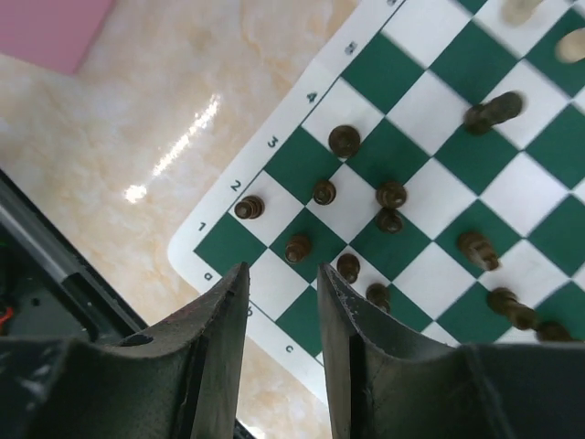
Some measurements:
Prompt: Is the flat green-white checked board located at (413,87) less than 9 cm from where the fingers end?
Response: no

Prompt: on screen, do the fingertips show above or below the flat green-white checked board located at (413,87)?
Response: below

